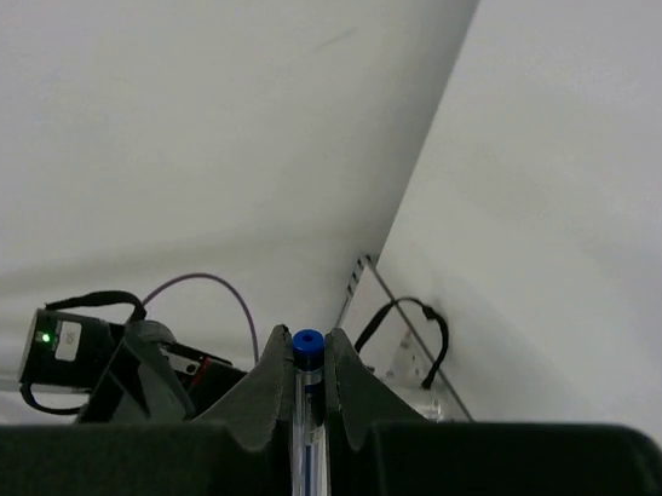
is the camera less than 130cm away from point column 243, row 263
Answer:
Yes
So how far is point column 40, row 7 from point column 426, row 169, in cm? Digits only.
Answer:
57.8
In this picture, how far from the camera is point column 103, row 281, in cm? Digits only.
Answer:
82.7
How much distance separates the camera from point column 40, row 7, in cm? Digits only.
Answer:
62.2
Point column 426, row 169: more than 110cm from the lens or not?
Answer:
No
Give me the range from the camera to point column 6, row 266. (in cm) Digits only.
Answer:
76.9
